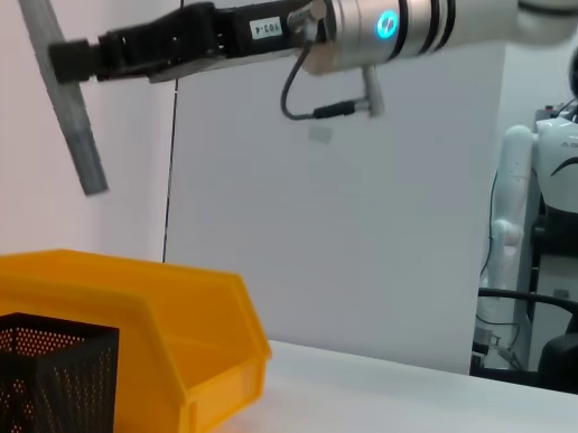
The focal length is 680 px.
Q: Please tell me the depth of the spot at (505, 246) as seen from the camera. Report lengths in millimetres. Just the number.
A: 2288
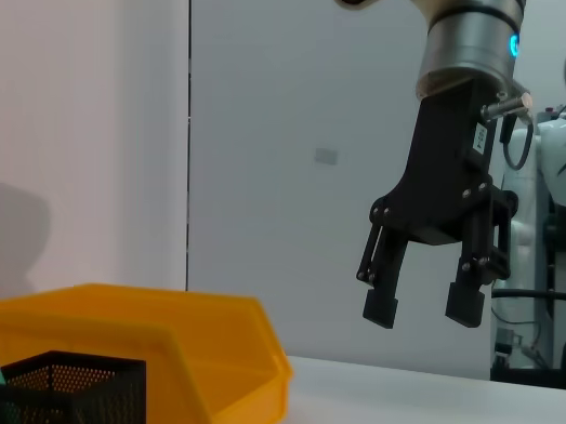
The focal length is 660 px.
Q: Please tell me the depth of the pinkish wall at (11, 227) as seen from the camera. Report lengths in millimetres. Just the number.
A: 628
